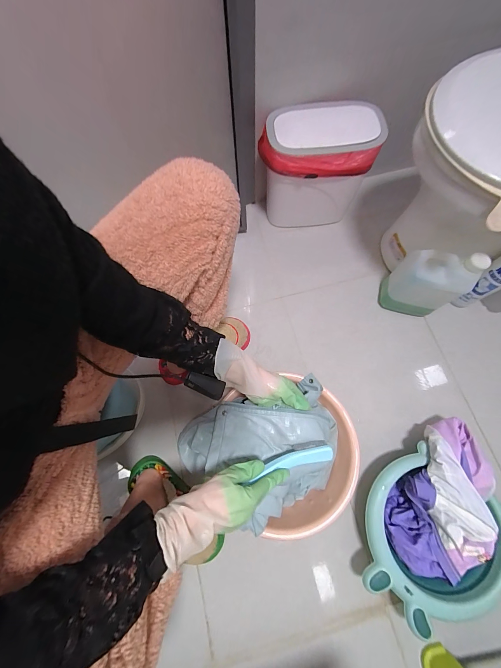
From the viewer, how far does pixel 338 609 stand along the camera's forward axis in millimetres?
567

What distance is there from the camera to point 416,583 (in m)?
0.537

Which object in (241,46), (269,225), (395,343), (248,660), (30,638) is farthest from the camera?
(269,225)

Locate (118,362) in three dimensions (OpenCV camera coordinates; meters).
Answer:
(-0.235, 0.051, 0.454)

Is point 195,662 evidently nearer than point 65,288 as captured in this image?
No

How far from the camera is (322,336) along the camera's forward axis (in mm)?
784

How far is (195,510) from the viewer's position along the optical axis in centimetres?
34.1

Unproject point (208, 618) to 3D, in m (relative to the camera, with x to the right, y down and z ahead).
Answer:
(-0.096, 0.650, 0.581)

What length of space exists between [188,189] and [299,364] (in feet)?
1.797

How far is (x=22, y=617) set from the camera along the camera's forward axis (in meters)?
0.228

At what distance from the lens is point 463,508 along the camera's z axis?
50.4cm

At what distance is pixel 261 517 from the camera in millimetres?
493

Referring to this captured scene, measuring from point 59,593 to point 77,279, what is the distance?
0.310 metres

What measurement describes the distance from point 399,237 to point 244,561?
976mm

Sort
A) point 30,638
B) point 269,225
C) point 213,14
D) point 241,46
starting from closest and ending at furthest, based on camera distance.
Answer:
point 30,638
point 213,14
point 241,46
point 269,225

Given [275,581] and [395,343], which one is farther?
[395,343]

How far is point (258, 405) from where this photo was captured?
1.702ft

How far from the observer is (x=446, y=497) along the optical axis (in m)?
0.517

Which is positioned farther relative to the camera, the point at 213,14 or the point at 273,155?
the point at 273,155

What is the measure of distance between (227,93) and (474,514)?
0.952 metres

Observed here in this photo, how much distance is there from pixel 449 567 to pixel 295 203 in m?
0.932

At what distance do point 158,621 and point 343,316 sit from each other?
771 millimetres

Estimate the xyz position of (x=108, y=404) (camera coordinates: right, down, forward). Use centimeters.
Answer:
(-28.9, 14.5, 51.9)
